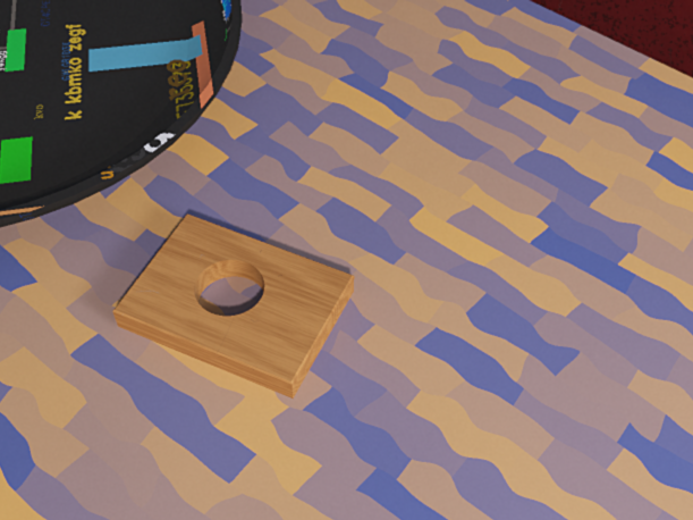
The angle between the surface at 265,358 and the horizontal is 0 degrees.
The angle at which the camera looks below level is 52 degrees.
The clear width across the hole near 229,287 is 0.8in.
